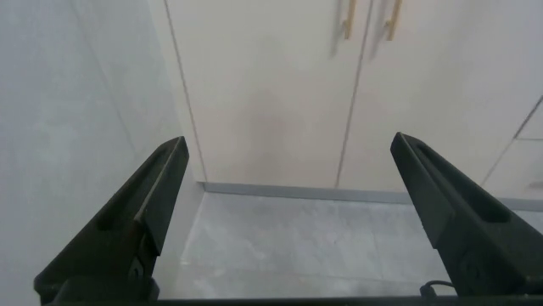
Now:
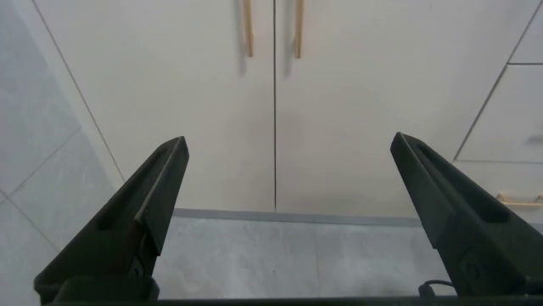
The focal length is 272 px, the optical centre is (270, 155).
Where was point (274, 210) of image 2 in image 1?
[336, 187]
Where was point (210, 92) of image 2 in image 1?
[303, 71]
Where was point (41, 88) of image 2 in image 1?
[158, 65]
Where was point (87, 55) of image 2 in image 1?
[201, 36]
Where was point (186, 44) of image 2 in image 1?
[291, 28]
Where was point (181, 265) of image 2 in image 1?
[249, 236]
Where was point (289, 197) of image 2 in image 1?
[353, 174]
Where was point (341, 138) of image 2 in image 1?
[411, 117]
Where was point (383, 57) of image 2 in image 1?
[461, 42]
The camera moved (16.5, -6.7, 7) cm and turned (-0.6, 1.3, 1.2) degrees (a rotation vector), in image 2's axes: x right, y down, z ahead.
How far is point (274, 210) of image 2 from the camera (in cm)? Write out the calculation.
Match in image 1: (336, 187)
Lens distortion: small
With the camera's turn undone = (336, 187) rotated by (0.6, -1.3, -1.2) degrees = (330, 183)
Disparity in x = 330 − 274 = 56 px
Pixels from centre = 330 − 270 = 60 px
Depth = (focal length × move right − pixels from centre × move ahead) / disparity = (272 × 16.5 − 60 × 7) / 56 = (4488 − 420) / 56 = 4068 / 56 = 72.6 cm
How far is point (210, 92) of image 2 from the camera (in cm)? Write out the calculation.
Match in image 1: (303, 71)
Lens distortion: small
With the camera's turn undone = (303, 71) rotated by (0.6, -1.3, -1.2) degrees = (295, 67)
Disparity in x = 295 − 210 = 85 px
Pixels from centre = 295 − 270 = 25 px
Depth = (focal length × move right − pixels from centre × move ahead) / disparity = (272 × 16.5 − 25 × 7) / 85 = (4488 − 175) / 85 = 4313 / 85 = 50.7 cm
